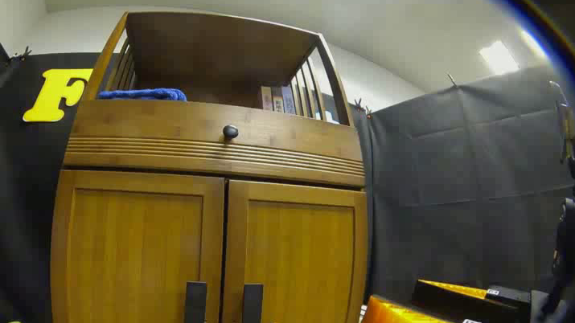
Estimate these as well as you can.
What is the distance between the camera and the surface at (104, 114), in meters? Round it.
0.36 meters
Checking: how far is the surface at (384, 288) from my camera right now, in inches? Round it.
42 inches
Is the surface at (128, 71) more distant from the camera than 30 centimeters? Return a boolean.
true
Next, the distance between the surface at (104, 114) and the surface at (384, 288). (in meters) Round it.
1.33 meters
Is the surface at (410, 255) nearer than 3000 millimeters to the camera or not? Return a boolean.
true
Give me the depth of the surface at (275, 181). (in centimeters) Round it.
44 centimeters
